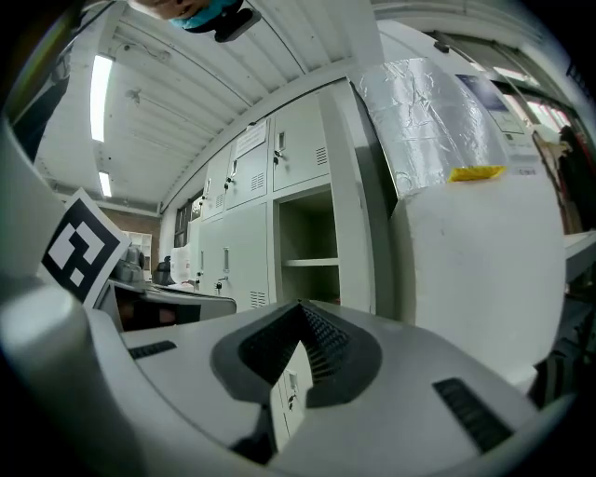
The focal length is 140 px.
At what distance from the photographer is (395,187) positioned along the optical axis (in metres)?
0.329

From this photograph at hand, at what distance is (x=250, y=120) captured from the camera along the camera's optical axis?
1.402 meters

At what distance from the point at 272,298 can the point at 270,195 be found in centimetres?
36.4

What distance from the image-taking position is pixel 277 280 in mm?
454

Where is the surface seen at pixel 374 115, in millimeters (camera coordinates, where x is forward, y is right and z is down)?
(361, 256, -411)

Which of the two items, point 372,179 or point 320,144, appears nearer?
point 320,144

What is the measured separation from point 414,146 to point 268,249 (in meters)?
0.563

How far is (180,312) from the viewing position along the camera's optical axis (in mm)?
97

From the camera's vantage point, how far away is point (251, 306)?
48.6 centimetres

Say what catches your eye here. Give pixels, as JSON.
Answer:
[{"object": "pale panel", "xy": [484, 279]}]

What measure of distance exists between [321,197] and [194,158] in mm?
2888

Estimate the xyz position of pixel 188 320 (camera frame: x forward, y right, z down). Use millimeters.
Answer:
(101, -106, 81)

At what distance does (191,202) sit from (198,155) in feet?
4.505

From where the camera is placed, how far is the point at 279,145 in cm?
50.7

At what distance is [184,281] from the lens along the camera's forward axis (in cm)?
146.2

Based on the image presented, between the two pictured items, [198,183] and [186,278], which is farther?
[198,183]

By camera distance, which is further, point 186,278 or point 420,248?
point 186,278

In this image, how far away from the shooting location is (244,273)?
0.519m
